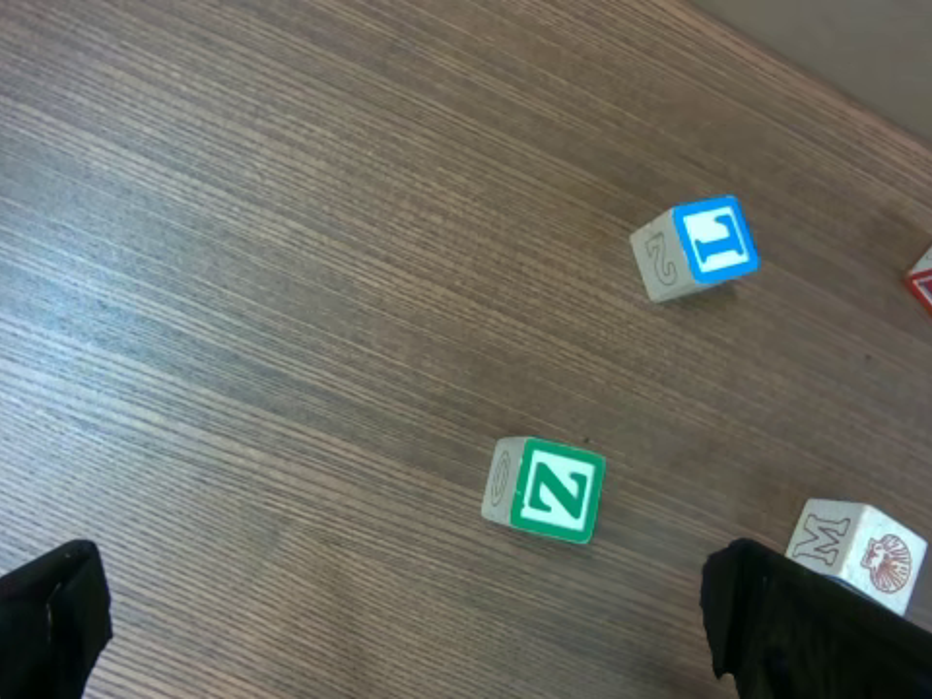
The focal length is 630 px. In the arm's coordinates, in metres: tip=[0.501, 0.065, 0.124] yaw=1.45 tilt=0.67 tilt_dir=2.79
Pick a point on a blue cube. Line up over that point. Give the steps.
Blue cube: at (701, 247)
Spot straight below the gripper: (344, 516)
Offset right in the picture ≈ 0.129 m
Offset up in the picture ≈ 0.100 m
Picture right, in the arm's axes = (cos(yaw), sin(yaw)) = (cos(1.45), sin(1.45)) = (0.121, 0.993)
Picture up, in the arm's axes = (-sin(yaw), cos(yaw)) = (-0.993, 0.121)
Move = offset right × picture right + offset up × picture up = 0.129 × (0.121, 0.993) + 0.100 × (-0.993, 0.121) = (-0.084, 0.140) m
Target = tip + move = (0.501, 0.065) + (-0.084, 0.140) = (0.417, 0.205) m
Length of the move = √((-0.084)² + 0.140²) = 0.163 m
Lined up already (within 0.02 m)? 0.163 ≥ 0.02, so no
